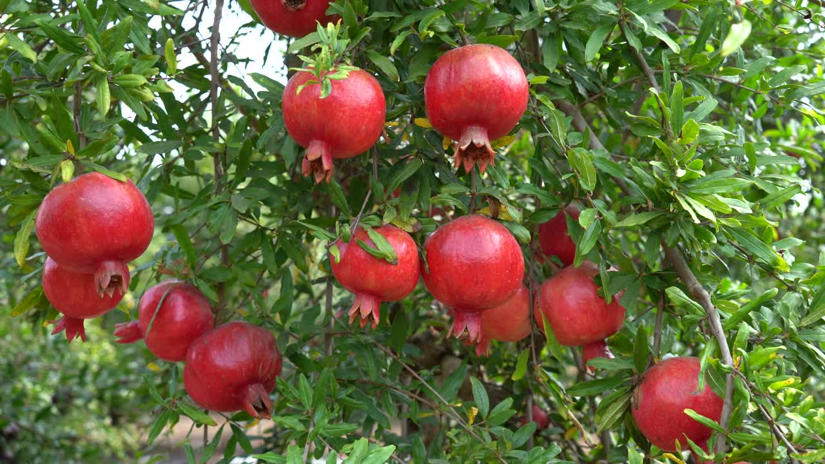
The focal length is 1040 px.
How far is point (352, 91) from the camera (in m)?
0.829
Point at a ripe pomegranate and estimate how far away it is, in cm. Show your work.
Location: (475, 100)
Opposite edges: (467, 171), (482, 44)
Apparent span = √((482 - 467)² + (171 - 44)²) = 128 px
Physical span ≈ 10.3 cm
Distance = focal length · physical span / apparent span = 1040 · 10.3 / 128 = 83.7 cm
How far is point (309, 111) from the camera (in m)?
0.827
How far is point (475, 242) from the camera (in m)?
0.852
